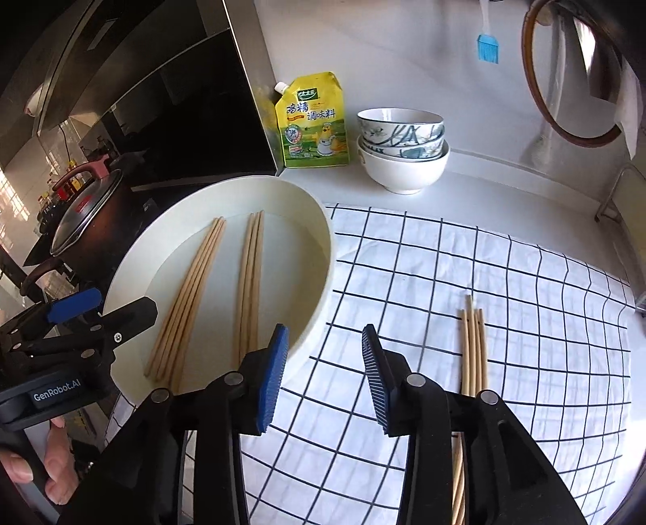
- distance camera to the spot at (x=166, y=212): 28.9 cm
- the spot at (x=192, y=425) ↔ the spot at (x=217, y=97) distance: 44.5 cm
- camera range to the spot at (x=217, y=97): 30.7 cm
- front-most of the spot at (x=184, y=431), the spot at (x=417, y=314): the spot at (x=184, y=431)
